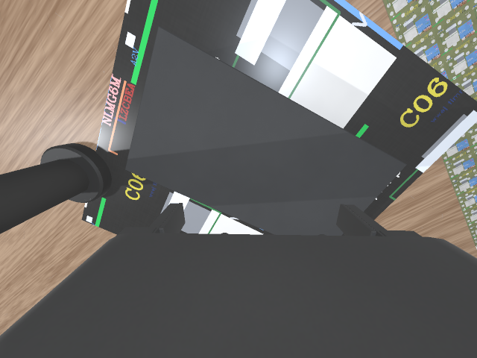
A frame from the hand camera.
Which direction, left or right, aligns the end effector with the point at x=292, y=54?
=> Right
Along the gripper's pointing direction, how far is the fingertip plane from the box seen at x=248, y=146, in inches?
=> ~2.5 in
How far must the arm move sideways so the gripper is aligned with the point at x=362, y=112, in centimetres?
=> Right 13.9 cm
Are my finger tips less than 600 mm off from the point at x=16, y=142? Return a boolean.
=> True
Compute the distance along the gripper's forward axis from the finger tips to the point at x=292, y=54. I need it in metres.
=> ~0.136 m
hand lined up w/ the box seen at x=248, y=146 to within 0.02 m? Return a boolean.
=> False
